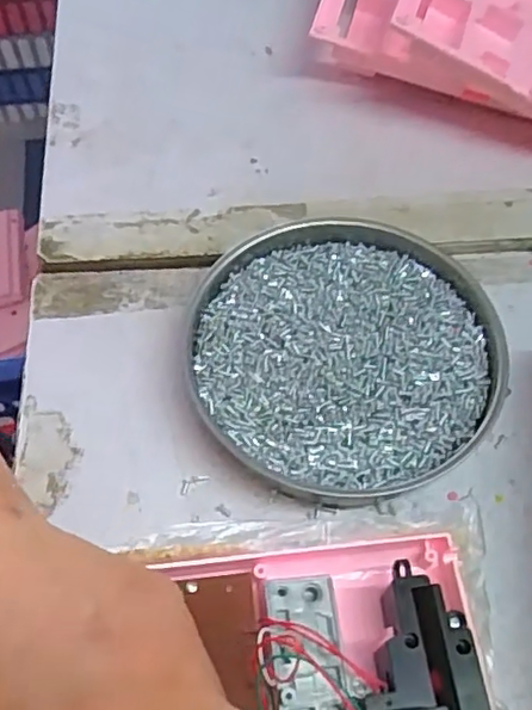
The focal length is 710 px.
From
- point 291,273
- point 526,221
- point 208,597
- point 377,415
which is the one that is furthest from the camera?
point 526,221

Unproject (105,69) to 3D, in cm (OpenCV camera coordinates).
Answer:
(-9.3, -16.5, 42.6)

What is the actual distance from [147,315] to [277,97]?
0.533 feet

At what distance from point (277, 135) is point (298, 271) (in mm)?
104

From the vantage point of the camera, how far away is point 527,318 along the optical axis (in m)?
0.343

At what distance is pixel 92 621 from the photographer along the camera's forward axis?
0.563 feet

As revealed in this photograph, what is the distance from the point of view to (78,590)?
17.9cm

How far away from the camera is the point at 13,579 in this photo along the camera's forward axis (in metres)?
0.175

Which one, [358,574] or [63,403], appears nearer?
[358,574]

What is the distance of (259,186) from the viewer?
0.376 meters

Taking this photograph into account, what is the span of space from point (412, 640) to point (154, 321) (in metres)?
0.190

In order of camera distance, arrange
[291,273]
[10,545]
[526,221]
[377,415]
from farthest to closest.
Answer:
[526,221]
[291,273]
[377,415]
[10,545]

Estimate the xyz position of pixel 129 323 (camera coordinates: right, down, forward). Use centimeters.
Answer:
(-6.4, -1.4, 33.7)

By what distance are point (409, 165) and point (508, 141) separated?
0.062 metres

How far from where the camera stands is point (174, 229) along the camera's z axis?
359 millimetres

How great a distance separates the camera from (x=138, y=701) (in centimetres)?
15.9

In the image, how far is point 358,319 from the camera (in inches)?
12.82

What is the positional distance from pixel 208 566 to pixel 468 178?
0.825 ft

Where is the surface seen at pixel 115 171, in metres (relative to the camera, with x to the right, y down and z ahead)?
(-0.079, -0.095, 0.379)

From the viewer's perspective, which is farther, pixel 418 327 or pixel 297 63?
pixel 297 63

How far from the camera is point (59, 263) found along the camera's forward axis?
348 millimetres

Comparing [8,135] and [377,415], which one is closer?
[377,415]

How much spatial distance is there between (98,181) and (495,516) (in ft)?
0.837
